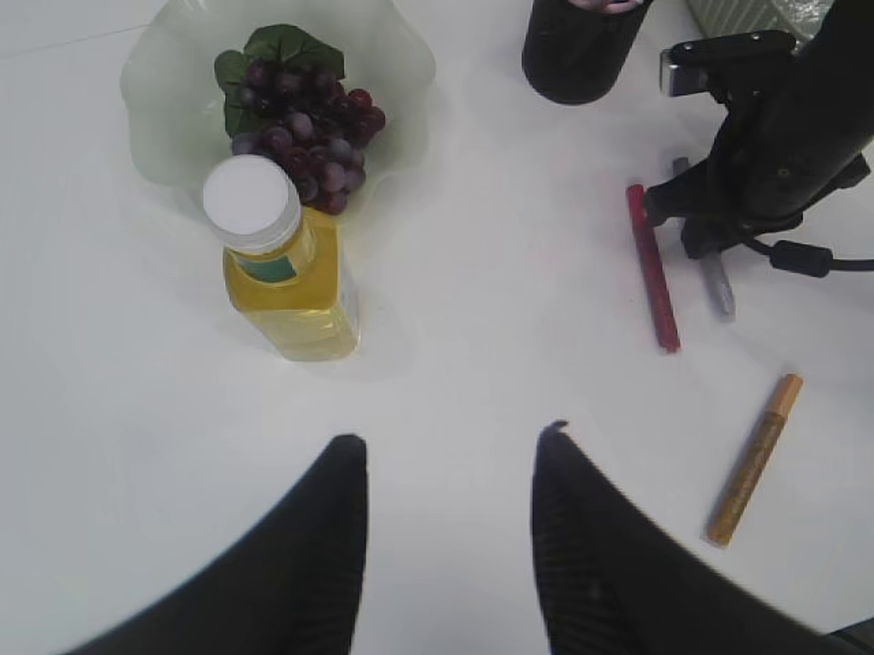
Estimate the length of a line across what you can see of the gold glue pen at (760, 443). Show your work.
True span ~ 12.9 cm
Opposite edges: (713, 543), (794, 373)
Apparent span = sqrt((794 - 713)**2 + (543 - 373)**2) = 188 px
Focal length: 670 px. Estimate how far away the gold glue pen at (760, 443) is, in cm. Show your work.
Depth = focal length * true span / apparent span = 670 * 12.9 / 188 = 46.0 cm
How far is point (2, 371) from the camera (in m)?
0.468
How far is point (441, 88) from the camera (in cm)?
53.8
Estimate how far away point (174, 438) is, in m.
0.456
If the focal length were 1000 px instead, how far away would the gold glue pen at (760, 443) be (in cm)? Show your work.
Depth = focal length * true span / apparent span = 1000 * 12.9 / 188 = 68.6 cm
